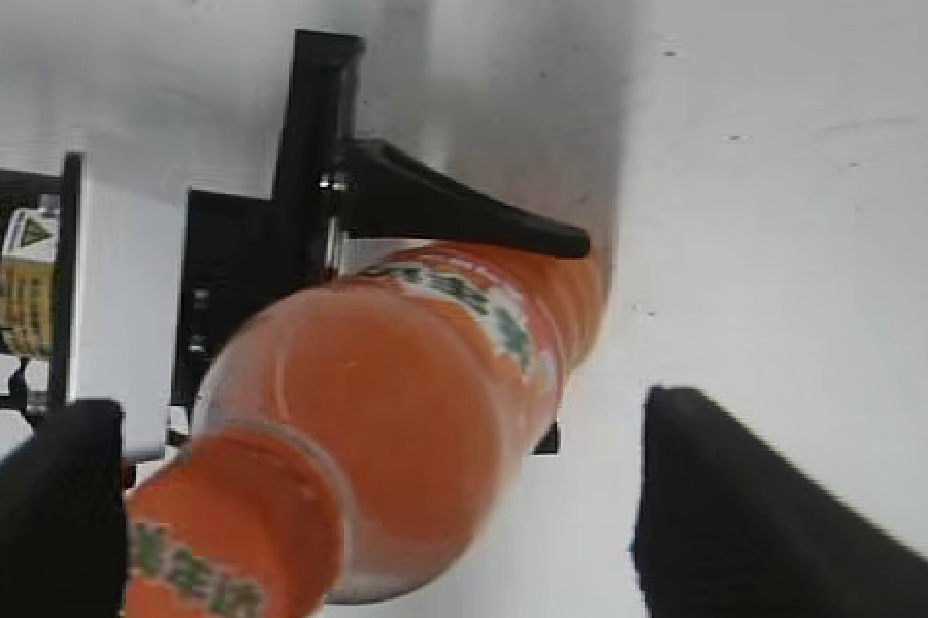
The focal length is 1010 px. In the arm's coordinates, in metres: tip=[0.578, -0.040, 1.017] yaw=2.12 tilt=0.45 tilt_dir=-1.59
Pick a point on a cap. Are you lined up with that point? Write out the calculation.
Cap: at (234, 555)
Where the gripper would land: (639, 201)
Error right in the picture ~ -0.022 m
Error up in the picture ~ -0.016 m
Picture right, in the arm's axes = (cos(yaw), sin(yaw)) = (cos(2.12), sin(2.12)) = (-0.522, 0.853)
Picture up, in the arm's axes = (-sin(yaw), cos(yaw)) = (-0.853, -0.522)
Move = error right * picture right + error up * picture up = -0.022 * (-0.522, 0.853) + (-0.016) * (-0.853, -0.522) = (0.025, -0.010) m
Target = tip + move = (0.578, -0.040) + (0.025, -0.010) = (0.603, -0.050) m
Length of the move = sqrt(0.025**2 + (-0.010)**2) = 0.027 m
Lined up (within 0.02 m)? 0.027 >= 0.02, so no
